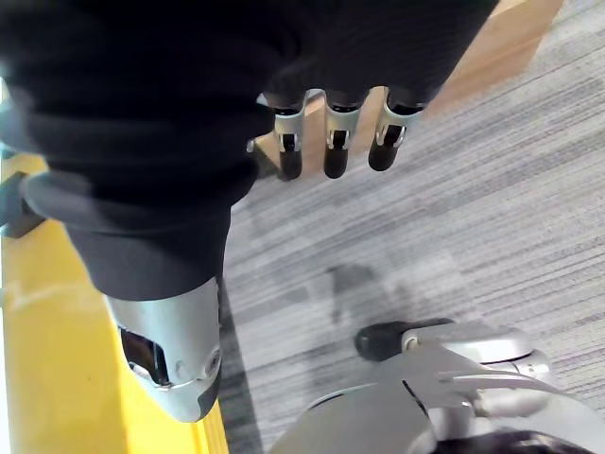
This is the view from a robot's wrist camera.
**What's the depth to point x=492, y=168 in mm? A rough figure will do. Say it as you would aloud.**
Five hundred thirty-seven millimetres.

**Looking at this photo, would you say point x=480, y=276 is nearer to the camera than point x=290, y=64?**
No.

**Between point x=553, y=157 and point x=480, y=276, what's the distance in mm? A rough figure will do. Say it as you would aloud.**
Two hundred forty-eight millimetres.

